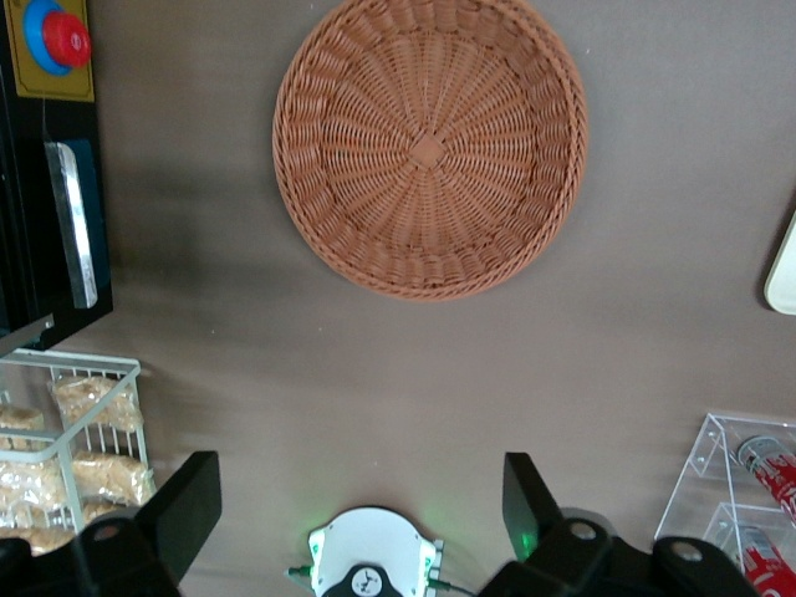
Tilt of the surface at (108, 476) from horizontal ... 13°
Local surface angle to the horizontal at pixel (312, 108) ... 56°
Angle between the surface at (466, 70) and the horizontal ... 1°
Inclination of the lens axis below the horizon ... 68°
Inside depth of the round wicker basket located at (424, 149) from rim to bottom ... 4.6 centimetres
